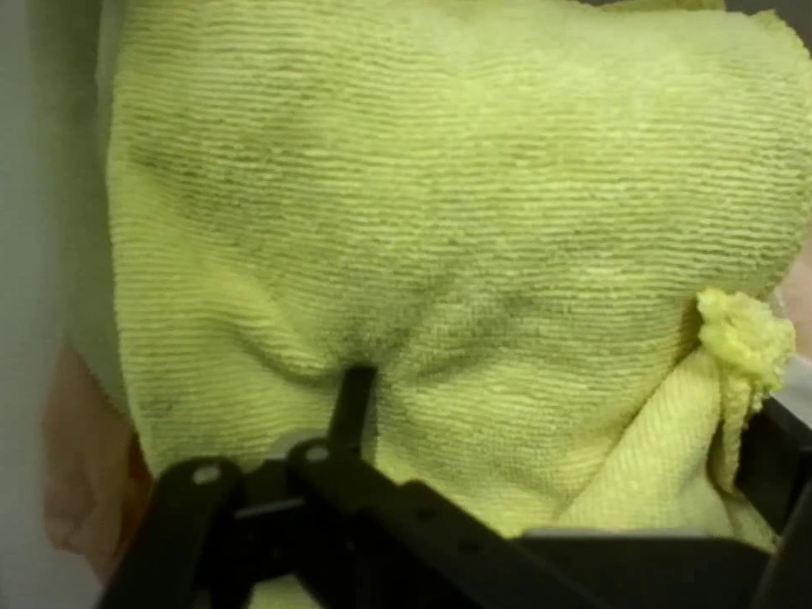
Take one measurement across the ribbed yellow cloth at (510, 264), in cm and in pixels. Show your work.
True size: about 14.8 cm
Endpoints: (113, 250), (783, 275)
Size in pixels = sqrt((783 - 113)^2 + (275 - 250)^2) = 670 px
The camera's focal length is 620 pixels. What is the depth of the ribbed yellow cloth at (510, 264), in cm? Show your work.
Depth = focal length * true size / size in pixels = 620 * 14.8 / 670 = 13.7 cm
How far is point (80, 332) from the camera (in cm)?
16.8
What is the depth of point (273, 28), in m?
0.126
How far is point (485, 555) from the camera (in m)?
0.082
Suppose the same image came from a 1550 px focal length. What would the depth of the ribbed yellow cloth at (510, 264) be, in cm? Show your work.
Depth = focal length * true size / size in pixels = 1550 * 14.8 / 670 = 34.2 cm
